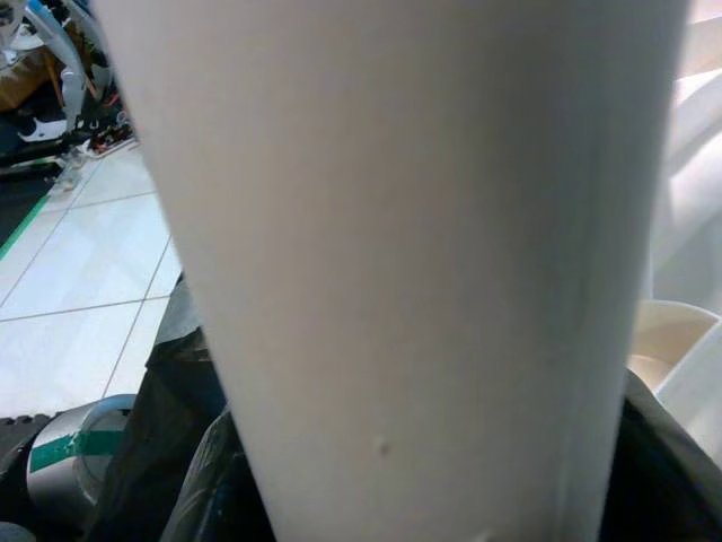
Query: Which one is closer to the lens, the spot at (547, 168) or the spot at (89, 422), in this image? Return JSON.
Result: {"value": "spot at (547, 168)"}
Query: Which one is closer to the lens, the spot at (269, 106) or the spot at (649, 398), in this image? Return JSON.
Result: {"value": "spot at (269, 106)"}
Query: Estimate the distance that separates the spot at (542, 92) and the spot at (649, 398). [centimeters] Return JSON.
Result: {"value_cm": 5.0}
